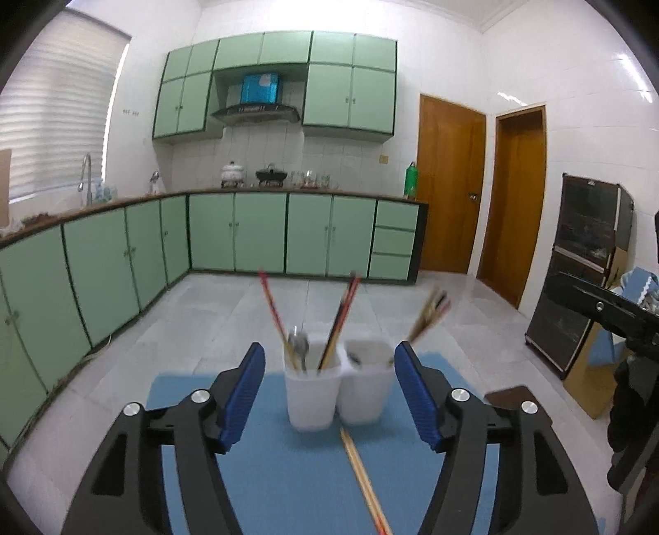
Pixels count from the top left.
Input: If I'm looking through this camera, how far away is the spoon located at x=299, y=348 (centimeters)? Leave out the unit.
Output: 32.6
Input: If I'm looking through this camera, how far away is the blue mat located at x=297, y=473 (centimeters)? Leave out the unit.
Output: 25.0
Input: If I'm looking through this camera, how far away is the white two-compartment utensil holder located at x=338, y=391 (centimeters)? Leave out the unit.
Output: 30.3
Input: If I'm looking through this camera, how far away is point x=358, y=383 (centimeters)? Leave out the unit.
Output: 29.3
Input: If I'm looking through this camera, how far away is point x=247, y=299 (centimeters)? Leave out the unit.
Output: 178.0
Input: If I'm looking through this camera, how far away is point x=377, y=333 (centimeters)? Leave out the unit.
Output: 149.3
